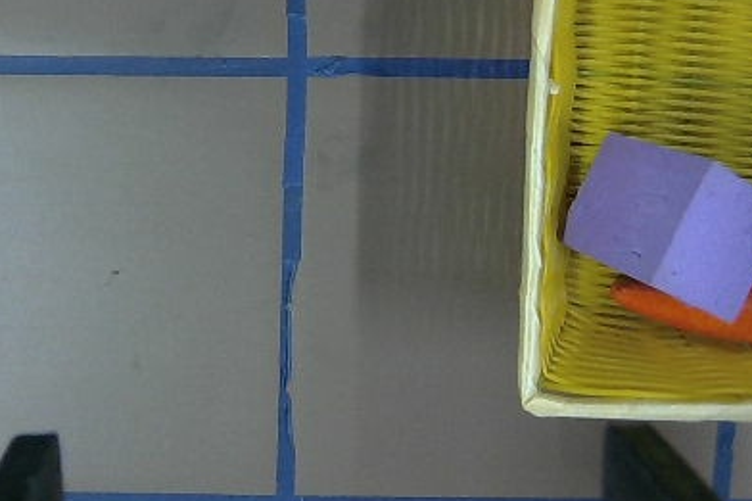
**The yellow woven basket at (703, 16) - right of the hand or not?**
yep

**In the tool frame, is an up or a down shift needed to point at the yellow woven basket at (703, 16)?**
up

